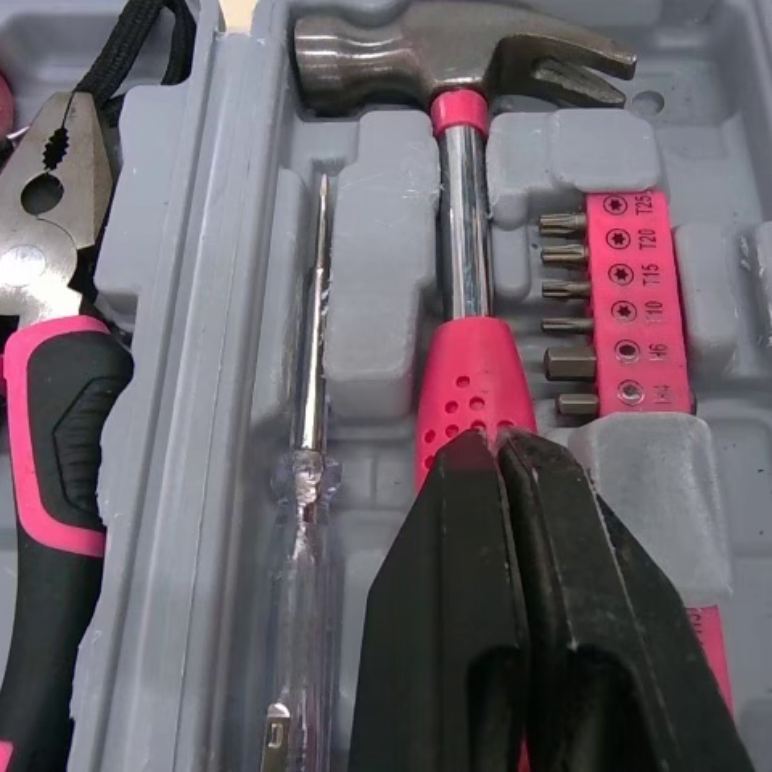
The distance of the pink-handled hammer from the pink bit rack is about 3.1 centimetres.
In reality, the pink bit rack is 1.6 centimetres wide.
The distance from the camera to the pink-handled hammer comes out to 12.4 centimetres.
The range from the camera to the pink bit rack is 11.5 centimetres.
